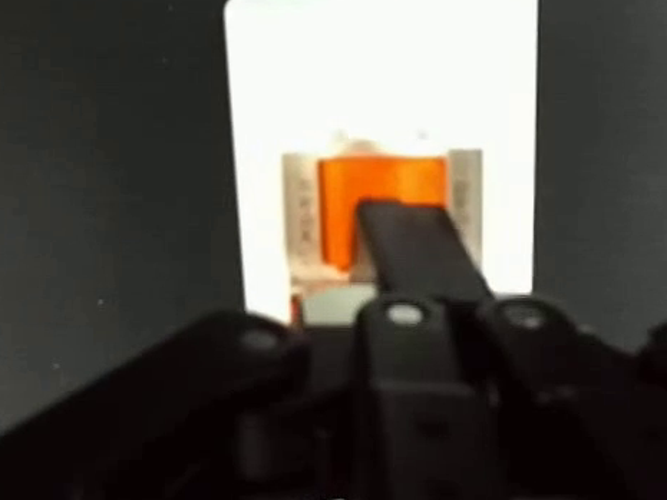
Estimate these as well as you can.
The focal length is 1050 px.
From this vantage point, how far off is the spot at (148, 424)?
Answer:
Approx. 4.1 inches.
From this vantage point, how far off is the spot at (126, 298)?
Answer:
Approx. 9.1 inches.
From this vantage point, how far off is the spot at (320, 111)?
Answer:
Approx. 7.0 inches.
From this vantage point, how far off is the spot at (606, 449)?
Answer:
Approx. 4.0 inches.
